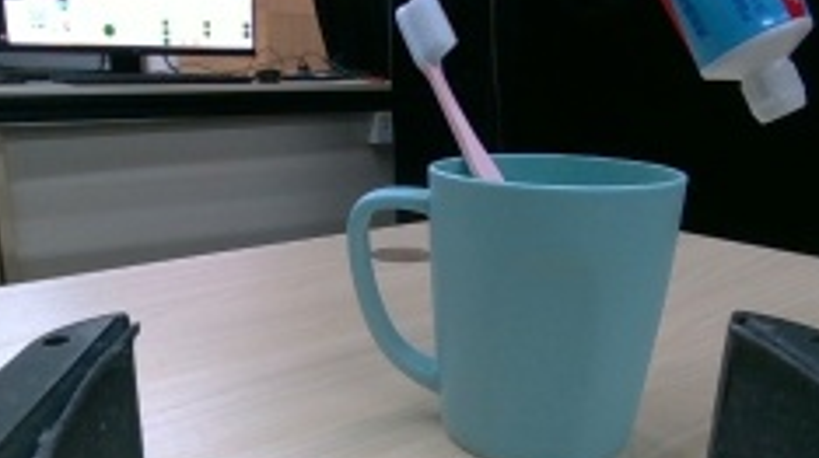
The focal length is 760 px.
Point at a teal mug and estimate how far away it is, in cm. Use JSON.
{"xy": [554, 239], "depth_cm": 23.2}
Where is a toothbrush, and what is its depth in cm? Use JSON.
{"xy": [425, 26], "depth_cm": 29.2}
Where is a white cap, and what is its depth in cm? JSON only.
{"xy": [775, 85], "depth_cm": 25.9}
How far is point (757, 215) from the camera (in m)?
0.99
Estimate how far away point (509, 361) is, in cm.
25.3
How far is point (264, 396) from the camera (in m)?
0.32
